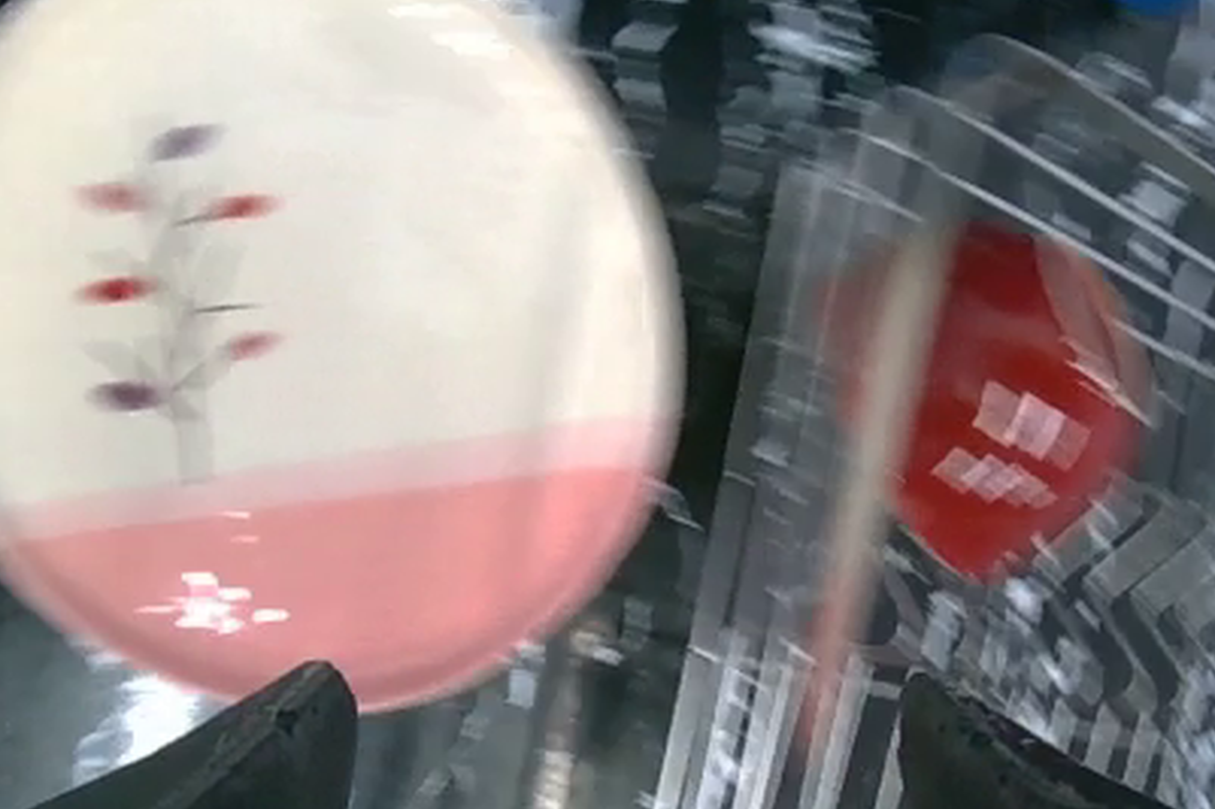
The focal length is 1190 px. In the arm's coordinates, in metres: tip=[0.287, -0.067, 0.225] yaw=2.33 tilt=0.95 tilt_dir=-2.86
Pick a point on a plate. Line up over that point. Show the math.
Plate: pixel (283, 280)
Going straight down, the gripper lands at: (227, 565)
Gap right in the picture ≈ 0.015 m
Gap up in the picture ≈ 0.078 m
Picture right, in the arm's axes = (cos(yaw), sin(yaw)) = (cos(2.33), sin(2.33)) = (-0.688, 0.725)
Picture up, in the arm's axes = (-sin(yaw), cos(yaw)) = (-0.725, -0.688)
Move = gap right * picture right + gap up * picture up = 0.015 * (-0.688, 0.725) + 0.078 * (-0.725, -0.688) = (-0.067, -0.043) m
Goal = tip + move = (0.287, -0.067) + (-0.067, -0.043) = (0.220, -0.110) m
Length of the move = sqrt((-0.067)^2 + (-0.043)^2) = 0.080 m
Lined up already (within 0.02 m)? 0.080 >= 0.02, so no
